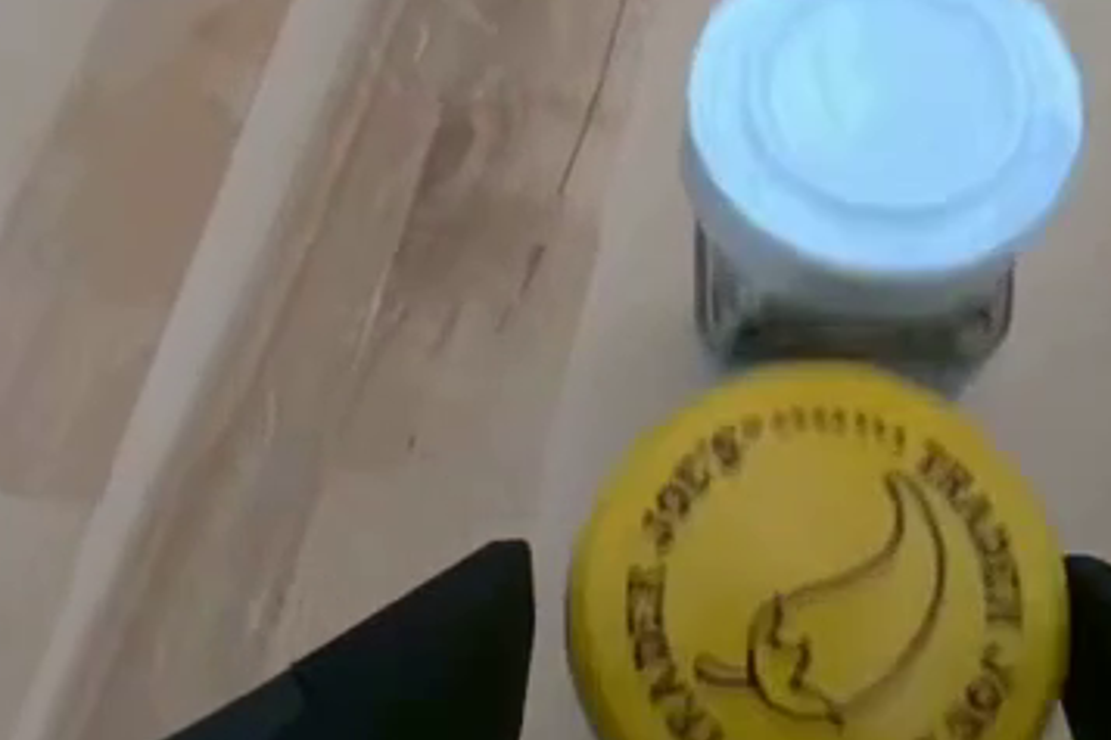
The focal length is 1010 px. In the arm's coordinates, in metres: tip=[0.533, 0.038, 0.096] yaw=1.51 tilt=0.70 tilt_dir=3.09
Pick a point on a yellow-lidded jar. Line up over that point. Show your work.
Yellow-lidded jar: pixel (813, 617)
Where the gripper would land: (798, 593)
Error right in the image ≈ 0.000 m
Error up in the image ≈ -0.005 m
Image right, in the arm's axes = (cos(yaw), sin(yaw)) = (cos(1.51), sin(1.51)) = (0.061, 0.998)
Image up, in the arm's axes = (-sin(yaw), cos(yaw)) = (-0.998, 0.061)
Move = error right × image right + error up × image up = 0.000 × (0.061, 0.998) + (-0.005) × (-0.998, 0.061) = (0.005, 0.000) m
New position = tip + move = (0.533, 0.038) + (0.005, 0.000) = (0.538, 0.038) m
Length of the move = √(0.005² + 0.000²) = 0.005 m
Already lined up (within 0.02 m)? 0.005 < 0.02, so yes
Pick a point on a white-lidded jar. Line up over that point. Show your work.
White-lidded jar: pixel (885, 110)
Where the gripper would land: (798, 593)
Error right in the image ≈ 0.010 m
Error up in the image ≈ 0.051 m
Image right, in the arm's axes = (cos(yaw), sin(yaw)) = (cos(1.51), sin(1.51)) = (0.061, 0.998)
Image up, in the arm's axes = (-sin(yaw), cos(yaw)) = (-0.998, 0.061)
Move = error right × image right + error up × image up = 0.010 × (0.061, 0.998) + 0.051 × (-0.998, 0.061) = (-0.050, 0.013) m
New position = tip + move = (0.533, 0.038) + (-0.050, 0.013) = (0.483, 0.051) m
Length of the move = √((-0.050)² + 0.013²) = 0.052 m
Already lined up (within 0.02 m)? 0.052 ≥ 0.02, so no
